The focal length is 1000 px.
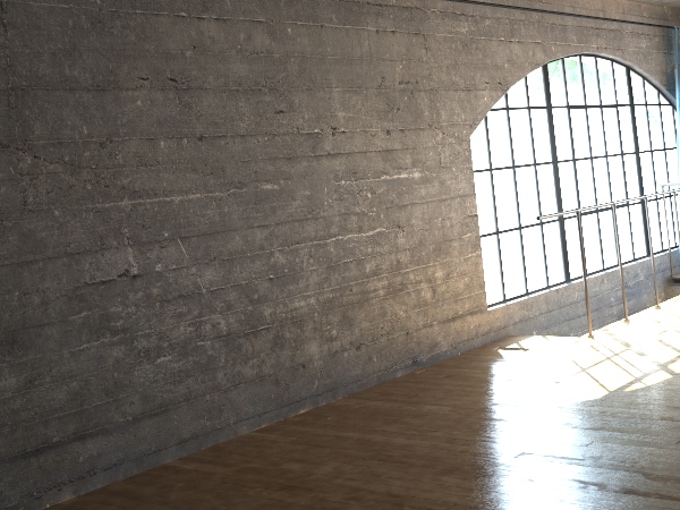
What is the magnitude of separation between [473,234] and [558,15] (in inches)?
86.3

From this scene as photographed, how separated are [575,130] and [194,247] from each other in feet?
103

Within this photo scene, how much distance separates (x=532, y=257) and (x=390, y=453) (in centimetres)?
3031

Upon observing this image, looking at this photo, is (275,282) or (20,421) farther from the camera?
(275,282)

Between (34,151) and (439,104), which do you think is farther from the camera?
(439,104)

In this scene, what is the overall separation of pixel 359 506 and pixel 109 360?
1330 mm

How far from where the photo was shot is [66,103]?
4305 millimetres

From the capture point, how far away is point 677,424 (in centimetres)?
444

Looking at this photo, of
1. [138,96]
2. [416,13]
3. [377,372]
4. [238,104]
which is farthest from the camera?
[416,13]

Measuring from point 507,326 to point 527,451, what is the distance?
272 centimetres

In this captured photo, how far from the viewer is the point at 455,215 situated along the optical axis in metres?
6.52

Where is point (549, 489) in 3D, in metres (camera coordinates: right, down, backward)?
(0.77, 0.85, -3.80)

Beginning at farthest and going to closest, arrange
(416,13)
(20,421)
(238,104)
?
(416,13) → (238,104) → (20,421)

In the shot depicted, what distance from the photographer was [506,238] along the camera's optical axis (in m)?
34.5

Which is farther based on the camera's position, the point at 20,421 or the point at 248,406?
the point at 248,406

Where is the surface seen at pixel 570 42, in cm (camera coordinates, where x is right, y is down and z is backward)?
(185, -170, -785)

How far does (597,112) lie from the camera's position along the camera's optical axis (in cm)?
3620

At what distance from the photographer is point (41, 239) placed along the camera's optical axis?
422 centimetres

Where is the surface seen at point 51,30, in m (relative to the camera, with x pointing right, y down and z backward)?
(-1.24, -0.96, -4.25)

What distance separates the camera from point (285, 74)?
5.33 metres

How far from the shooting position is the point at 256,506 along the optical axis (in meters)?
3.98

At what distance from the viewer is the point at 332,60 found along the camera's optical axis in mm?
5634

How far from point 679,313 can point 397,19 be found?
296 cm
